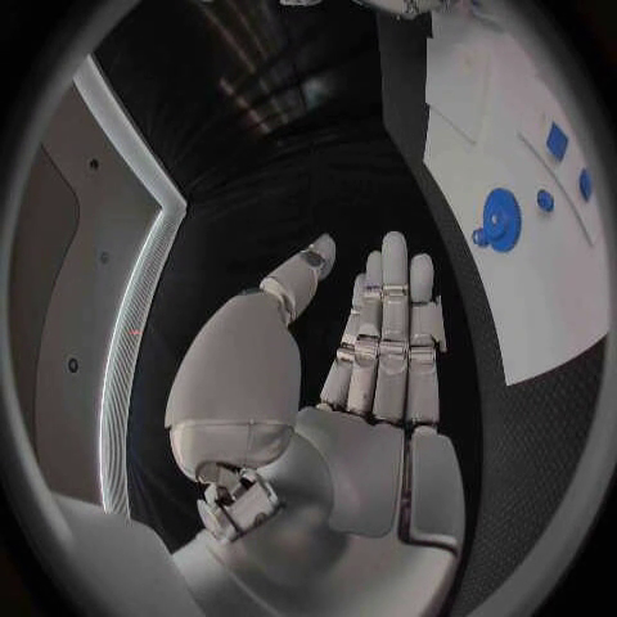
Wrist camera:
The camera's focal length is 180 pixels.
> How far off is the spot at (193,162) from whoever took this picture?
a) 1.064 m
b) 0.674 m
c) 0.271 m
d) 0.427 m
a
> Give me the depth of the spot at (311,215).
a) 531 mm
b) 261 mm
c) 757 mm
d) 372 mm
c
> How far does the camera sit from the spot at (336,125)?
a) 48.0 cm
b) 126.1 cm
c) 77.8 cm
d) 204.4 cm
c
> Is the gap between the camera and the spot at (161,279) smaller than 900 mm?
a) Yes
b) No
b
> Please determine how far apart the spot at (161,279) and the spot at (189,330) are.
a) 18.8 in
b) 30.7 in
b
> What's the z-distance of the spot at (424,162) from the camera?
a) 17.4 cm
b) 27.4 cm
b
